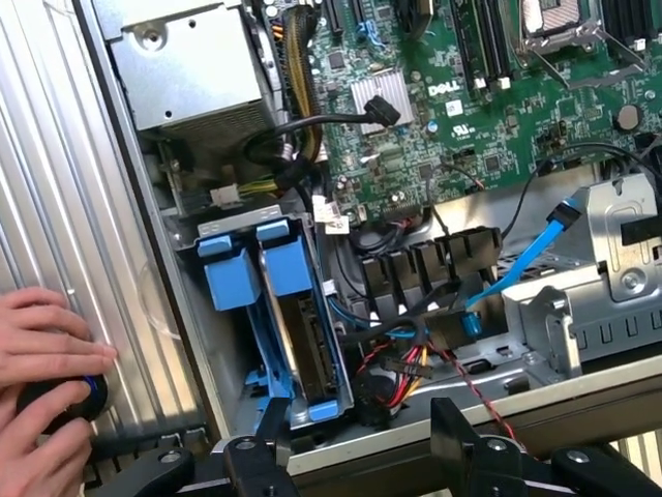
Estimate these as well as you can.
Question: Check whether the distance from the camera to the point at column 567, row 335 is below 31 cm.
Answer: Yep.

Question: I need the actual distance from the disk at pixel column 307, row 347 to the point at column 229, row 386, not the on-screen one. Give it in centimeters.
Answer: About 5.7 cm.

Question: Camera-to-point at column 409, row 171 range (centimeters)?
Answer: About 35.2 cm.

